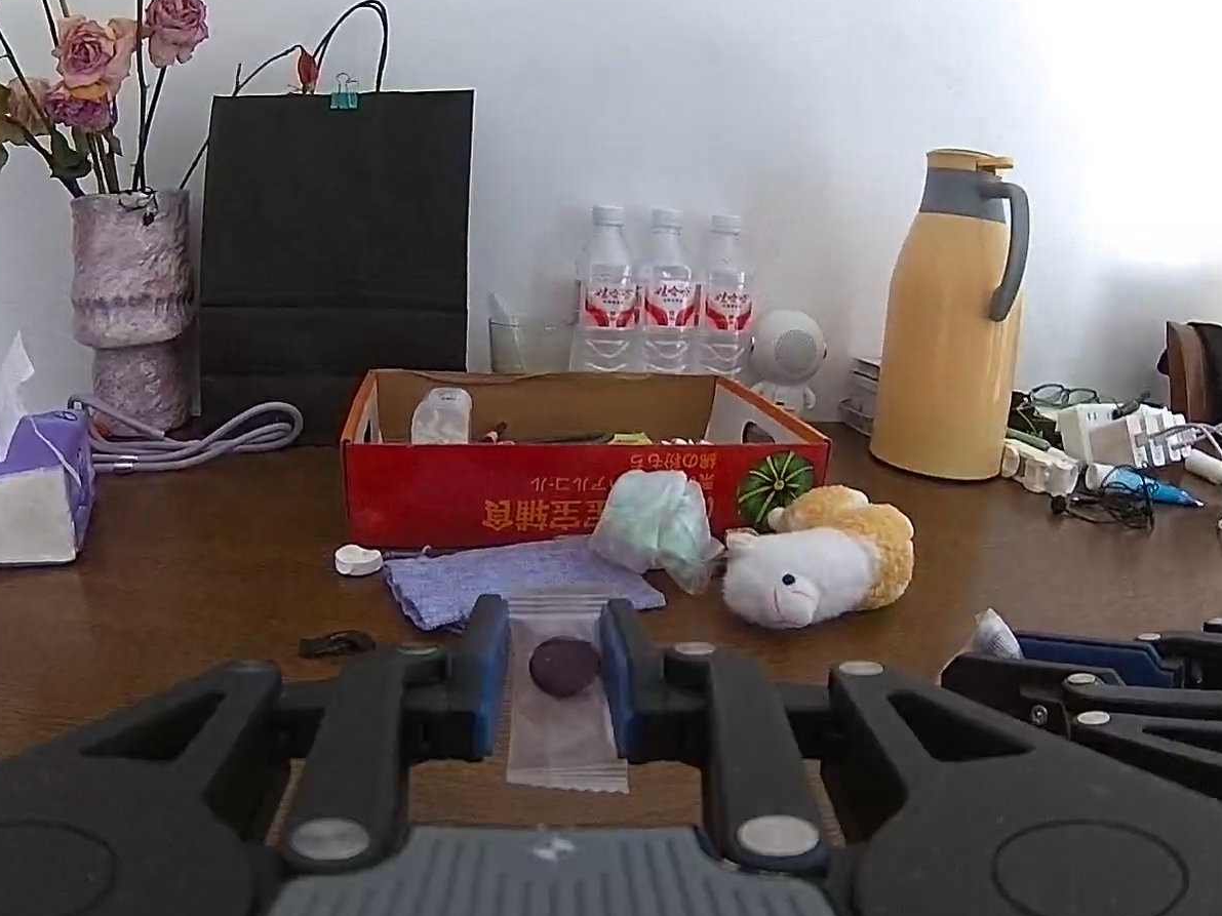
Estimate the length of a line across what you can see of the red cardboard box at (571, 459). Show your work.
Physical span ≈ 32.8 cm
Edges: (342, 459), (827, 459)
Span in pixels = 827 − 342 = 485 px
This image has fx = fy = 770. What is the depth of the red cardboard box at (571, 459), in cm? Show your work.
Distance = focal length × physical span / span in pixels = 770 × 32.8 / 485 = 52.1 cm
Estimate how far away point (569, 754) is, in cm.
13.0
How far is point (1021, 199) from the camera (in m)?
0.567
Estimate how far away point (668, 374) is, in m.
0.721
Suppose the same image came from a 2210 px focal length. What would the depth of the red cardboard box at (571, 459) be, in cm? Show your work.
Distance = focal length × physical span / span in pixels = 2210 × 32.8 / 485 = 149.5 cm
